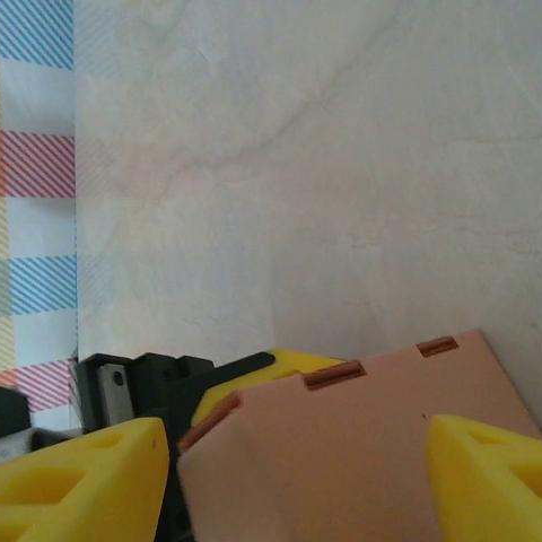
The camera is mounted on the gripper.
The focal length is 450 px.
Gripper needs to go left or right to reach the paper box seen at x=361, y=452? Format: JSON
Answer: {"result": "right"}
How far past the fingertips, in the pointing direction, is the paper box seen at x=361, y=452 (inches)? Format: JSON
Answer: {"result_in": 0.3}
